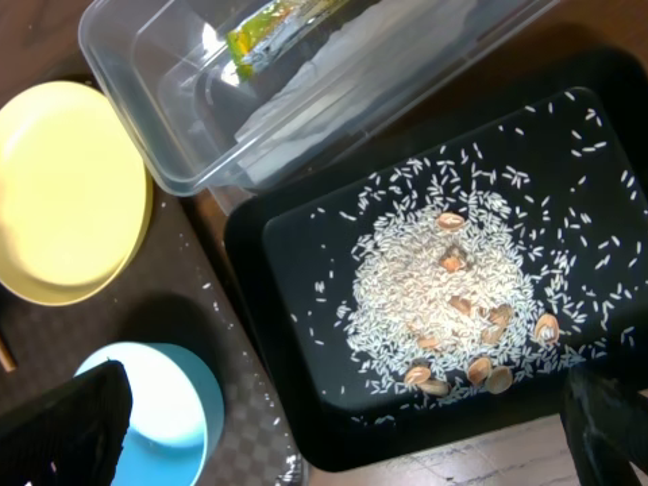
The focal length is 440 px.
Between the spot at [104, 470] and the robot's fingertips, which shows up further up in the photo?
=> the robot's fingertips
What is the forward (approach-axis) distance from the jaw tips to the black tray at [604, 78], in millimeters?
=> 211
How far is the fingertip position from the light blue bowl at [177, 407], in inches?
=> 11.8
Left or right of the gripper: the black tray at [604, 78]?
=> right
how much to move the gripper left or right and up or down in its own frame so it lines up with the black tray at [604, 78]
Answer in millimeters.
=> right: 159; up: 51
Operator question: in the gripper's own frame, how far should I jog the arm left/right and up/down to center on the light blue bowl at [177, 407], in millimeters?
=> left: 131; down: 194
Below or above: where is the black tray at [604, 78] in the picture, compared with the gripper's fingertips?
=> above
